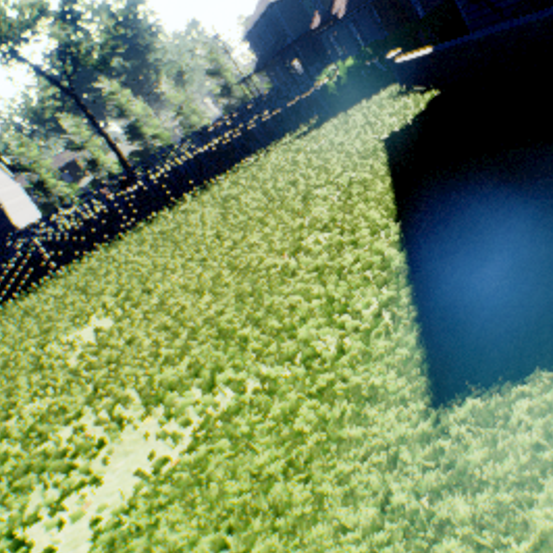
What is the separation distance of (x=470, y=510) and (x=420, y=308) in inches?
86.3

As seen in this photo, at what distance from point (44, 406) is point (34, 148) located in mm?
73217

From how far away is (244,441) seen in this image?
475 cm

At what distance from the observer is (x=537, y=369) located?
11.3 ft

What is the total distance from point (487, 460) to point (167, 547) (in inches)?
80.5

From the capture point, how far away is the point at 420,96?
47.7 ft

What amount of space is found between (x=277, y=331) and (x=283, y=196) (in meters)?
6.82

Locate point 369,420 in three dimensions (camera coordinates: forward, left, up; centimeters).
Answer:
(414, -59, -85)

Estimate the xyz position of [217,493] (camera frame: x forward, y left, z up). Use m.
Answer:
(4.46, 0.30, -1.29)

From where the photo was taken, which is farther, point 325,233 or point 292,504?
point 325,233

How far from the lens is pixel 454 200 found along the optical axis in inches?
269

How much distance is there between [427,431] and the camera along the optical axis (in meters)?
3.74

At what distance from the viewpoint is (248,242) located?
10.8 metres

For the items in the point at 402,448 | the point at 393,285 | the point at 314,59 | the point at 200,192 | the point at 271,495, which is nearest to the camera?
the point at 402,448

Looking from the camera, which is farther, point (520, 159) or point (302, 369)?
point (520, 159)

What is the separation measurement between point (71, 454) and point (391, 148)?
687 cm

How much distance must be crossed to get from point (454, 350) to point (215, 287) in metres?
5.41

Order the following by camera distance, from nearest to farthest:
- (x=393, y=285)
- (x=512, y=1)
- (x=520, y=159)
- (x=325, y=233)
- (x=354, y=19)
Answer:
(x=393, y=285) → (x=520, y=159) → (x=325, y=233) → (x=512, y=1) → (x=354, y=19)

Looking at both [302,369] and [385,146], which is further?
[385,146]

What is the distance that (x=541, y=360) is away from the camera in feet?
11.6

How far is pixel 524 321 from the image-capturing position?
13.2 feet

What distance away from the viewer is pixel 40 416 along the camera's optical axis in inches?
335

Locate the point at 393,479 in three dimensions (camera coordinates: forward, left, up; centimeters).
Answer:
(355, -63, -102)
